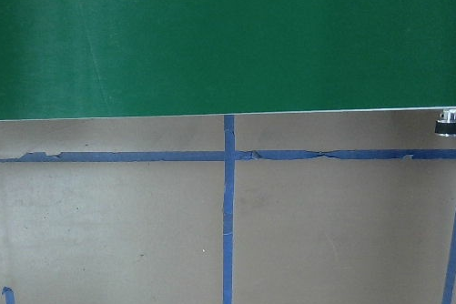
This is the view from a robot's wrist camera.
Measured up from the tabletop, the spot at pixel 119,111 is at 2.9 inches.
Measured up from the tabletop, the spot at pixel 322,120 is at 0.0 inches.
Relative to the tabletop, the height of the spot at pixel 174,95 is 2.9 inches.
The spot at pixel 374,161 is 0.0 inches above the tabletop.
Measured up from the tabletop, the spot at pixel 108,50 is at 2.9 inches.
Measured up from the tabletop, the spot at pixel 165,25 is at 2.9 inches.
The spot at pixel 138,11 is 2.8 inches above the tabletop.
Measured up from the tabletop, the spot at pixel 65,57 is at 2.9 inches.
